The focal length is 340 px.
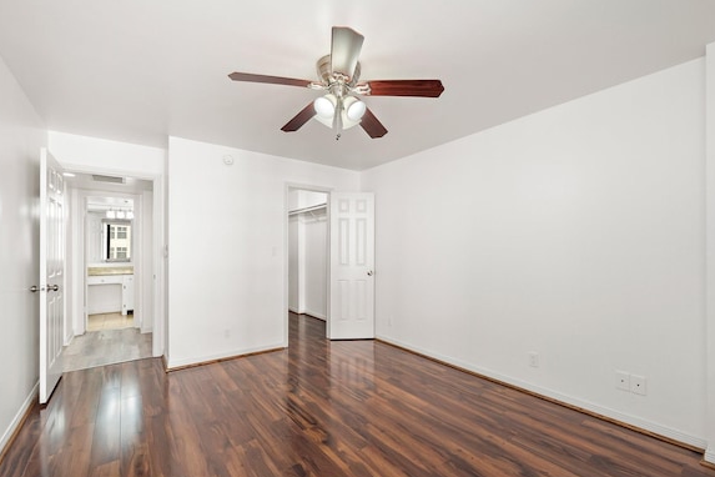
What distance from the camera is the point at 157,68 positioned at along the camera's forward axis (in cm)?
228

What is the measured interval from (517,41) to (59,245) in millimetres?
4287

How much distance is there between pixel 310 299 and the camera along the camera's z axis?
651cm

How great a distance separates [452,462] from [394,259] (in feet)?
9.21

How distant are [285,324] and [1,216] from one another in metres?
2.90

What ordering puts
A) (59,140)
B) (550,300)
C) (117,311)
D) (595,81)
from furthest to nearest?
(117,311), (59,140), (550,300), (595,81)

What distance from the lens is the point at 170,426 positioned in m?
2.43

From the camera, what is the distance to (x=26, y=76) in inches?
94.9

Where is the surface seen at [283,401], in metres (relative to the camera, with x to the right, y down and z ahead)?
(-0.62, 1.37, 2.81)

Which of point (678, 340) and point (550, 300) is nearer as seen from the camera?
point (678, 340)

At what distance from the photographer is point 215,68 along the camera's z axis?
2272 millimetres

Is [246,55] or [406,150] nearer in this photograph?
[246,55]

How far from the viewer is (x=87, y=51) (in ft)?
6.87

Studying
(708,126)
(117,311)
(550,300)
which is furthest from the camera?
(117,311)

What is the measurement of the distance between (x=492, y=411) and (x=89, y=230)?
7.58 meters

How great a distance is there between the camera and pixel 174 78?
2406 mm

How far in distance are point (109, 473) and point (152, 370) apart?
6.01ft

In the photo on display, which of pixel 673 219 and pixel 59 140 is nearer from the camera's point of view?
pixel 673 219

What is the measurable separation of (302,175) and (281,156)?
39 centimetres

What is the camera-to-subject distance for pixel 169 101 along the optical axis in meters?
2.79

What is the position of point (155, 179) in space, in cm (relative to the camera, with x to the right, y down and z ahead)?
(-242, -71, 405)

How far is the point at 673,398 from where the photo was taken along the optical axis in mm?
2232

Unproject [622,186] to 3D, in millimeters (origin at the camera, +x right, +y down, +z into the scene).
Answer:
(1986, -387, 2493)
